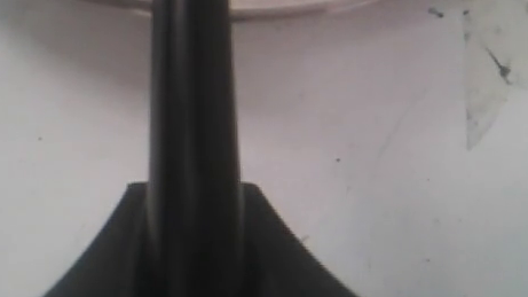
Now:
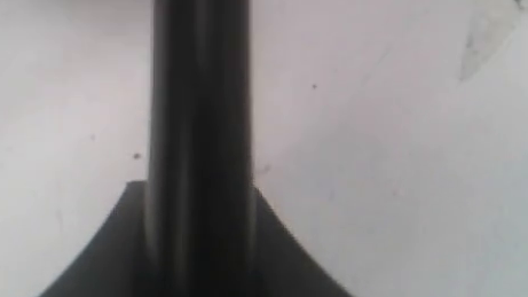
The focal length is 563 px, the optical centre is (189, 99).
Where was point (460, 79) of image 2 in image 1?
[467, 147]
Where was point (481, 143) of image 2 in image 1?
[498, 205]
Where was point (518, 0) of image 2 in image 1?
[504, 76]
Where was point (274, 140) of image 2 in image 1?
[307, 209]
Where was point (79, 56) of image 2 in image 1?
[137, 144]
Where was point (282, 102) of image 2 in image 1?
[310, 174]
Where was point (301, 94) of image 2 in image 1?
[326, 166]
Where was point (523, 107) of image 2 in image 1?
out of view
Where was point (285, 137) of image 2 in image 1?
[317, 205]
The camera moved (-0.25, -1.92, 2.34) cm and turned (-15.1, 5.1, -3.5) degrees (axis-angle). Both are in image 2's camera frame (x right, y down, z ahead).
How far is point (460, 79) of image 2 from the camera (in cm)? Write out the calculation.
In image 1: (467, 147)
Lens distortion: small
Corrected for the turn = (467, 147) rotated by (15.1, -5.1, 3.5) degrees = (410, 14)
Parallax in y = 14 - 79 = -65 px
Pixels from centre = 14 - 99 = -85 px
Depth = (focal length · move down - pixels from centre · move ahead) / parallax = (563 · (-1.92) - (-85) · 2.34) / (-65) = (-1080.96 - (-198.9)) / (-65) = -882.06 / (-65) = 13.6 cm
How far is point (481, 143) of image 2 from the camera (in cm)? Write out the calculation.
In image 1: (498, 205)
Lens distortion: small
Corrected for the turn = (498, 205) rotated by (15.1, -5.1, 3.5) degrees = (429, 70)
Parallax in y = 70 - 143 = -73 px
Pixels from centre = 70 - 99 = -29 px
Depth = (focal length · move down - pixels from centre · move ahead) / parallax = (563 · (-1.92) - (-29) · 2.34) / (-73) = (-1080.96 - (-67.86)) / (-73) = -1013.1 / (-73) = 13.9 cm
